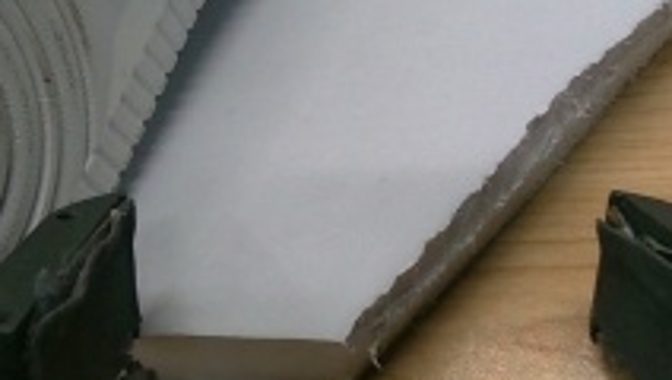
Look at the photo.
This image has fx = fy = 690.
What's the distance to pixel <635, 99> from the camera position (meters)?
0.137 m
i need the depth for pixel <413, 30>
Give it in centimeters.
13.8 cm
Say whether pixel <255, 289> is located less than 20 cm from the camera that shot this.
yes
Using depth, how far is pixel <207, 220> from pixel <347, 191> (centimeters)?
2.5 cm
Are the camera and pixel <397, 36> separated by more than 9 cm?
yes
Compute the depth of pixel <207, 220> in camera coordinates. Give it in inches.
4.7 in
